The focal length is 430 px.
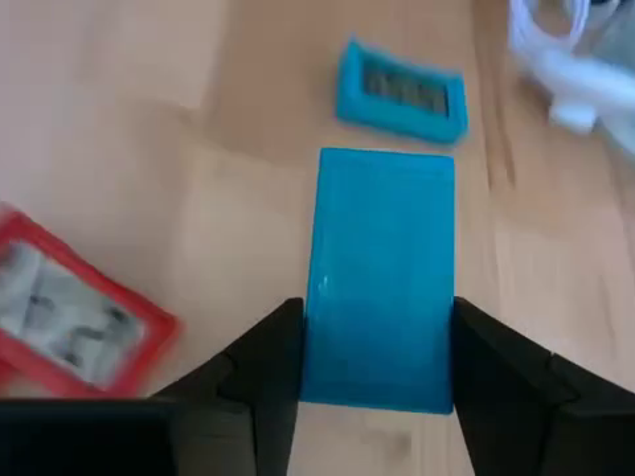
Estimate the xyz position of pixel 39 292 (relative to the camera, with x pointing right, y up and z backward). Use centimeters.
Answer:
(-8.0, -1.6, -12.5)

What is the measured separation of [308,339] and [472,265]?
0.120m

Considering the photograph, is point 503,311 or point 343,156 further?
point 503,311

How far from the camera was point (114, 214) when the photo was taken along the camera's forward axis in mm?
150

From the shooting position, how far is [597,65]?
220 mm

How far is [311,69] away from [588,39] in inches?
6.66

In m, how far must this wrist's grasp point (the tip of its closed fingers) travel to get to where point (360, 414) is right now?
0.061

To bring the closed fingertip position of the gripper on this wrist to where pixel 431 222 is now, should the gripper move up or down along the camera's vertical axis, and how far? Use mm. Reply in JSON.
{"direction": "up", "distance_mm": 24}

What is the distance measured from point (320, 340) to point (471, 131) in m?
0.169

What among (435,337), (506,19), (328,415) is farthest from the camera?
(506,19)

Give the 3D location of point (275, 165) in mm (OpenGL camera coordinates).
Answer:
(-17, 30, -177)

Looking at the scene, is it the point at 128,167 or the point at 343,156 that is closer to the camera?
the point at 343,156

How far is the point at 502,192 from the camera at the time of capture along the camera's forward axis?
0.705 feet

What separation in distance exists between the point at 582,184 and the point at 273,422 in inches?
9.38

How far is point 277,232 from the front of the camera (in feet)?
0.548

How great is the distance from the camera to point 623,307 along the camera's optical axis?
0.709 feet

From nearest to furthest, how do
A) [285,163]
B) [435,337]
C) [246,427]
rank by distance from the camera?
[246,427]
[435,337]
[285,163]

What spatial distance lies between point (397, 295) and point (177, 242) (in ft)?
0.288

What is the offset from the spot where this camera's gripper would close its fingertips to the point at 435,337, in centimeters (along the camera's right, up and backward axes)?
(1.3, -0.2, 1.3)

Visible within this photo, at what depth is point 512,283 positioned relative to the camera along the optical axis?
19.7 centimetres

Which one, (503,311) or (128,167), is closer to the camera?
(128,167)

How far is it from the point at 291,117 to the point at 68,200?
0.093m

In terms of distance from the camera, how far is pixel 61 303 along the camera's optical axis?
0.126 metres

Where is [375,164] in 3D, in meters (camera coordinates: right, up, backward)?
(0.015, 0.019, -0.109)

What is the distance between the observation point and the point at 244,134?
17.8 cm

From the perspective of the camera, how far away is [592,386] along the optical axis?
6.2 cm

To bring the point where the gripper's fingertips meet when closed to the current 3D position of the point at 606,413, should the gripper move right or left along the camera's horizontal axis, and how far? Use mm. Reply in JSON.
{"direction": "right", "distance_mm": 22}
